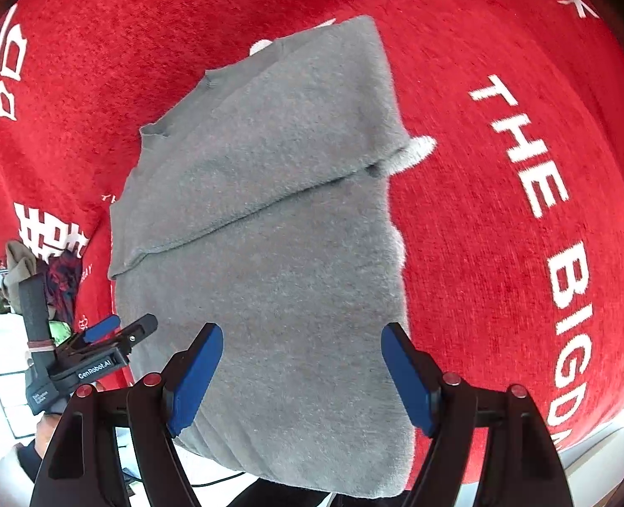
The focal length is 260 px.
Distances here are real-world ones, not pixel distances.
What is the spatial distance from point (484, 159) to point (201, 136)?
0.750ft

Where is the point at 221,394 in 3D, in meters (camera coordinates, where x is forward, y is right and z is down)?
(0.193, -0.079, 0.125)

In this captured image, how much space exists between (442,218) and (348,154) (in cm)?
6.5

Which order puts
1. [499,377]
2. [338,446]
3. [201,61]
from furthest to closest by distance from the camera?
[201,61], [338,446], [499,377]

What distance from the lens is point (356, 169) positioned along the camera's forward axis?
0.139m

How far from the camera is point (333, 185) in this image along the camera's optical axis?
0.150 m

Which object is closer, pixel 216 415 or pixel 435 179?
pixel 435 179

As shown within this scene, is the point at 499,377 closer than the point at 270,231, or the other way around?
the point at 499,377

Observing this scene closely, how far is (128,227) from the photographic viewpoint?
28.8 cm

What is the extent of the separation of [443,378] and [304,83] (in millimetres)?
195

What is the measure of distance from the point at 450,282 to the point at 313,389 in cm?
10.9

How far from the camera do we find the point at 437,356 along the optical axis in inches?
4.94

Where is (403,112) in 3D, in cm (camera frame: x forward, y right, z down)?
(14.2, 6.0, -9.2)

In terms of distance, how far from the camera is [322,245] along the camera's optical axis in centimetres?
15.3

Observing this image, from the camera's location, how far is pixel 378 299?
136 millimetres

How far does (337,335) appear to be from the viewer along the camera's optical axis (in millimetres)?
148

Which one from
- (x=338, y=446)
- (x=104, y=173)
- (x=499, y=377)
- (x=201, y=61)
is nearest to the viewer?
(x=499, y=377)

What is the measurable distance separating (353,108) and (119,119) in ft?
1.014

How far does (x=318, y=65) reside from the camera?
15.5 cm

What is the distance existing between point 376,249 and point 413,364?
0.225 feet

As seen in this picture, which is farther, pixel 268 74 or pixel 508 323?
pixel 268 74

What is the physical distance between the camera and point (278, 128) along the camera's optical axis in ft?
0.541

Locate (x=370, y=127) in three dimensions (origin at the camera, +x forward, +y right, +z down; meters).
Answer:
(0.135, 0.034, -0.073)
